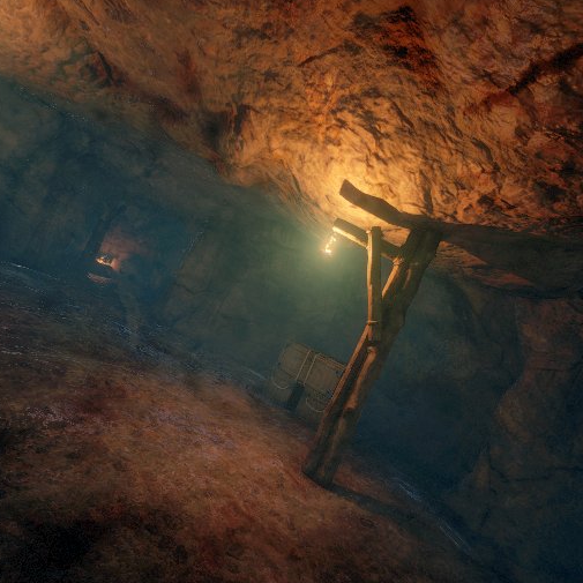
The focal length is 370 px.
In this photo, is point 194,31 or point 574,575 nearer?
point 194,31

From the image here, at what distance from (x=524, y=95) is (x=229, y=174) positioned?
6.37 meters

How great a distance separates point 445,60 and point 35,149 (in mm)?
14041

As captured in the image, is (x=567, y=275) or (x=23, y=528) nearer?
(x=23, y=528)

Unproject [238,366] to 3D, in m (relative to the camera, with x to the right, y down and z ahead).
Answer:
(-1.83, 2.60, 12.56)

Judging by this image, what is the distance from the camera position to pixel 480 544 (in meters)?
6.67

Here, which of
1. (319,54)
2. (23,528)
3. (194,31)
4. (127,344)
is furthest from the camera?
(127,344)

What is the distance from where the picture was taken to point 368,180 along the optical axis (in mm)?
5835

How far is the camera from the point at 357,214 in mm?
7005

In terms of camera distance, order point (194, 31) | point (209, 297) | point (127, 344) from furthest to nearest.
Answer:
1. point (209, 297)
2. point (127, 344)
3. point (194, 31)

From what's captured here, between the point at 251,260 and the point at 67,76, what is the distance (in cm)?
832

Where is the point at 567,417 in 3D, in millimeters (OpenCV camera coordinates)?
(5527, 2537, 7373)

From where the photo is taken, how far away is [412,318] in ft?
41.7

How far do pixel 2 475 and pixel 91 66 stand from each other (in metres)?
7.24

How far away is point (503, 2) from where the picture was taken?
2.57 metres

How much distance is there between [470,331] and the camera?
1016 centimetres

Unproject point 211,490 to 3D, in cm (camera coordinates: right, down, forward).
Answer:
(-98, 244, 441)

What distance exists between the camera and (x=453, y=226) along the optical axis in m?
5.98

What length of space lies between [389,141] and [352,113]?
0.62m

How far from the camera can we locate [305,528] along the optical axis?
14.8 ft

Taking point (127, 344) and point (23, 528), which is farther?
point (127, 344)

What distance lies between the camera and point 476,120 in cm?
382

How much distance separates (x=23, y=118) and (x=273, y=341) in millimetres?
10537
